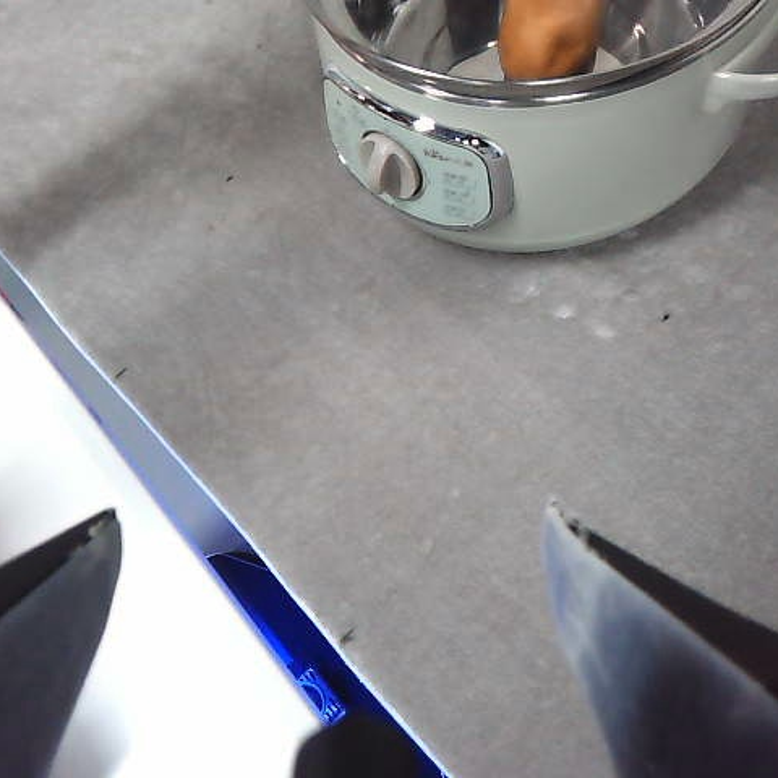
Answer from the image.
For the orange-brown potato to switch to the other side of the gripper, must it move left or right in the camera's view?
left
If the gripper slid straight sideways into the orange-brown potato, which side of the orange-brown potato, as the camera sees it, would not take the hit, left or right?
right
